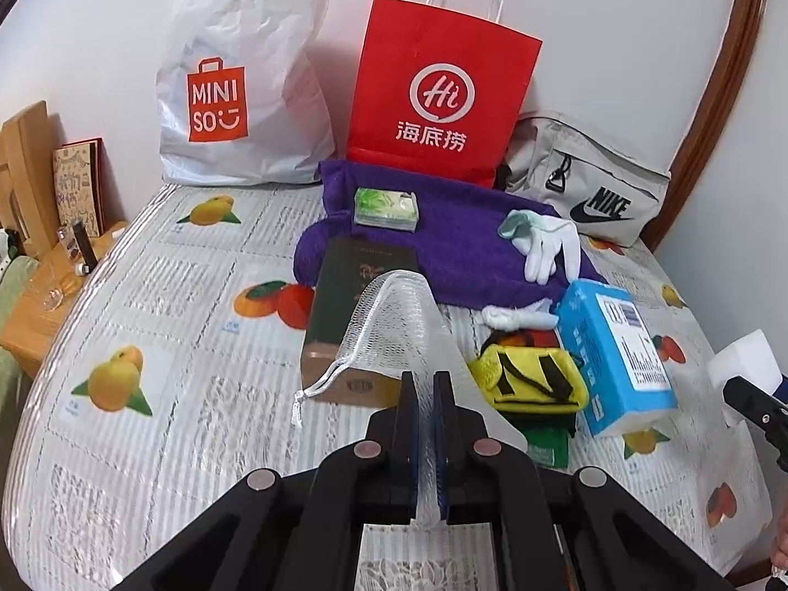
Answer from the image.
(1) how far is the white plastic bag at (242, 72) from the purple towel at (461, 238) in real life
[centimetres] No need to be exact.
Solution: approximately 34 cm
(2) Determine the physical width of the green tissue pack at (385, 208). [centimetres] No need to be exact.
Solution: approximately 8 cm
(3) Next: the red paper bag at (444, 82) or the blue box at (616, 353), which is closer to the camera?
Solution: the blue box
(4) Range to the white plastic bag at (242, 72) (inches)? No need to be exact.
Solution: approximately 11 in
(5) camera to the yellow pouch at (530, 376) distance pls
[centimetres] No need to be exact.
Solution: approximately 28 cm
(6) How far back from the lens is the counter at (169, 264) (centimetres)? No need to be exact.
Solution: approximately 28 cm
